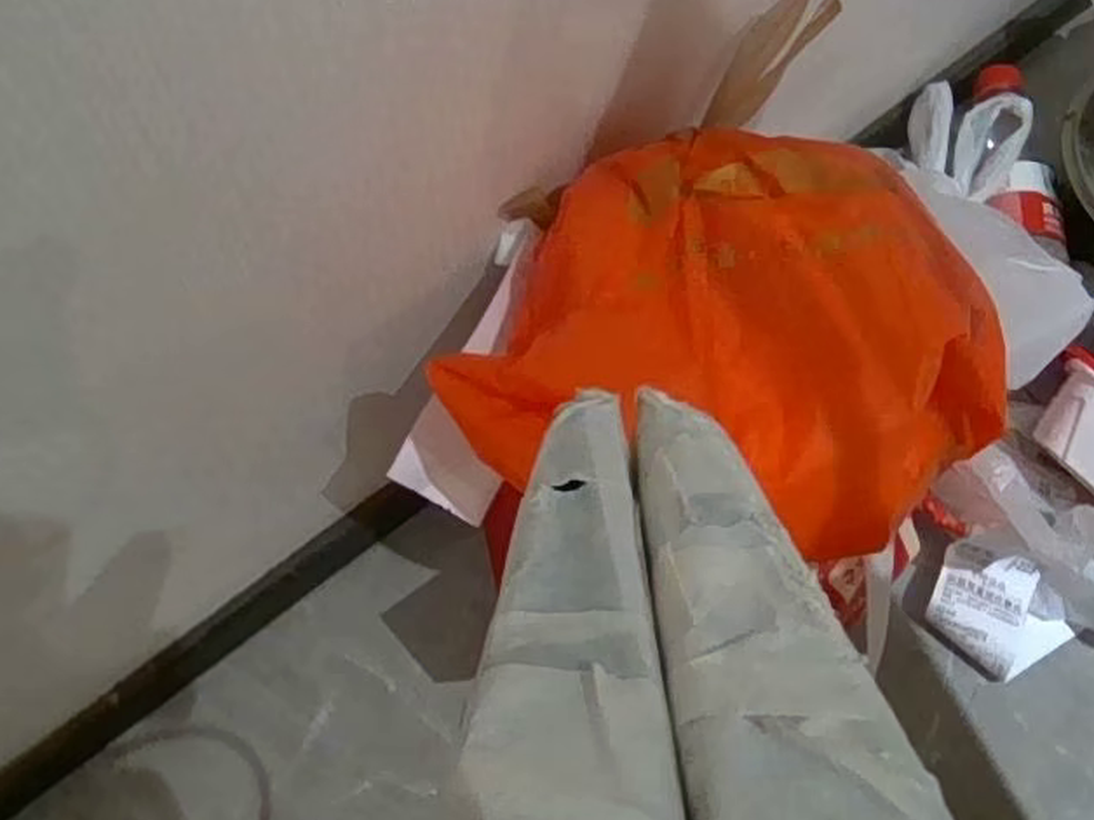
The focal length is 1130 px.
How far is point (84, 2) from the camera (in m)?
0.293
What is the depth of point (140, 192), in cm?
36.1
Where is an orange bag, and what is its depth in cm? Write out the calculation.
Location: (746, 277)
Edge pixels: (603, 160), (910, 509)
Apparent span = sqrt((910 - 603)^2 + (509 - 160)^2) = 465 px
Actual span ≈ 19.8 cm
Depth = focal length * actual span / apparent span = 1130 * 19.8 / 465 = 48.1 cm
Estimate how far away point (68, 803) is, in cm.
69.2
